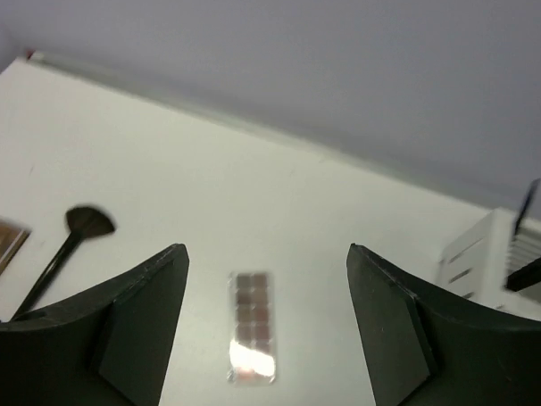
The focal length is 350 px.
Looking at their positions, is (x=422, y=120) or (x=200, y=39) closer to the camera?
(x=422, y=120)

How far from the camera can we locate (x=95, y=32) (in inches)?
22.11

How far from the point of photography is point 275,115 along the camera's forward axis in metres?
0.562

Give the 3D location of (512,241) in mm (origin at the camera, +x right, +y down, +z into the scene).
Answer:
(257, 41, 372)

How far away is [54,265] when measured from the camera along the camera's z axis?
1.479 feet

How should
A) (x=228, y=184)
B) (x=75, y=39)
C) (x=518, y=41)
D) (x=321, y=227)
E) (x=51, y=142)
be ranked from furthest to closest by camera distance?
1. (x=75, y=39)
2. (x=51, y=142)
3. (x=228, y=184)
4. (x=321, y=227)
5. (x=518, y=41)

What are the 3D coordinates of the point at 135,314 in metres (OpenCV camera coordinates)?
(-0.036, 0.030, 0.093)

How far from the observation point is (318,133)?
55.9cm

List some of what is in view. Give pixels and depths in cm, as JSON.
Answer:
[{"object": "brown-gold palette", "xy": [0, 244], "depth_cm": 46.6}, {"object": "white slatted box", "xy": [479, 256], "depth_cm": 34.6}, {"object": "pink-brown palette", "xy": [253, 332], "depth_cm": 42.1}]

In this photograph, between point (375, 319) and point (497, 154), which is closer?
point (375, 319)

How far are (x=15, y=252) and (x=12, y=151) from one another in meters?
0.182

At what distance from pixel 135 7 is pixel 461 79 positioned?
0.435 meters

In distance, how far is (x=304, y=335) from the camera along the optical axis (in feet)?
1.385

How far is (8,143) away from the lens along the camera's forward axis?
0.555m

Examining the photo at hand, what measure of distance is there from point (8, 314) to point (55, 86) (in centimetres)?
39.7

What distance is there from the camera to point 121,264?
462 mm

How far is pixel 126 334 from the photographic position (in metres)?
0.088

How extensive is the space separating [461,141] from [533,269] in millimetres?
189
